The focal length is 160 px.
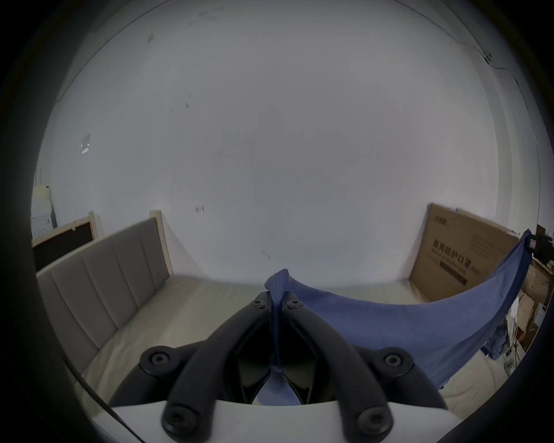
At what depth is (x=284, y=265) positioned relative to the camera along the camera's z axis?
80.9 cm

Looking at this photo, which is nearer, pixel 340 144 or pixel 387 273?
pixel 340 144

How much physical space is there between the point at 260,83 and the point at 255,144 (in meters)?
0.313

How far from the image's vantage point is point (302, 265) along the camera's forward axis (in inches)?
31.67

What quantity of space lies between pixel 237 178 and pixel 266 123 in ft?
0.911

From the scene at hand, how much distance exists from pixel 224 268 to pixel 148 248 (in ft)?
1.374

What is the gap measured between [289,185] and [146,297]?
0.887 metres

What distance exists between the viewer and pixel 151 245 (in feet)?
2.206

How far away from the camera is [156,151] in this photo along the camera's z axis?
678mm

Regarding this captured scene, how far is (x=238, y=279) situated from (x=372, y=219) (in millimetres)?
767

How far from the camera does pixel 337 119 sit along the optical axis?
610mm

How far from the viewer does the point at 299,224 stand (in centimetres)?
75.0

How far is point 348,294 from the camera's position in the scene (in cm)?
72.8

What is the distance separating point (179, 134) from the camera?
65.5 cm

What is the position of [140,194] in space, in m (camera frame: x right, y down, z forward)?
(-0.814, -0.163, 0.745)

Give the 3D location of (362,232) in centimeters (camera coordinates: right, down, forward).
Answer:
(42.2, 5.2, 74.5)

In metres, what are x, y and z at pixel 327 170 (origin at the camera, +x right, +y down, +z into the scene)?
(0.221, -0.228, 0.677)

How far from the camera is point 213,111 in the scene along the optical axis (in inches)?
24.52

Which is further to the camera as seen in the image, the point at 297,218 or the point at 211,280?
the point at 211,280

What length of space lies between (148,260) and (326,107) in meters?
1.116
